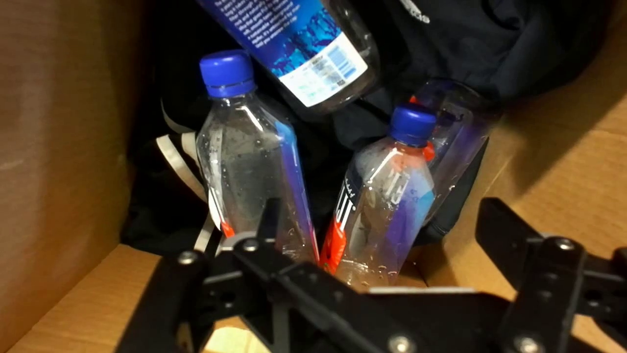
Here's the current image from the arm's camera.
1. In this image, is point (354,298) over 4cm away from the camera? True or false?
true
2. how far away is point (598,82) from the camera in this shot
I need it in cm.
about 24.8cm
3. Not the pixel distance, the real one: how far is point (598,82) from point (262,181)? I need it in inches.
about 9.4in
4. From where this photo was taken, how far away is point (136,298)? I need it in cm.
about 26.2cm
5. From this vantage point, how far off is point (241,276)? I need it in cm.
about 11.0cm
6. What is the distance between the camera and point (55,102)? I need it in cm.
about 18.9cm
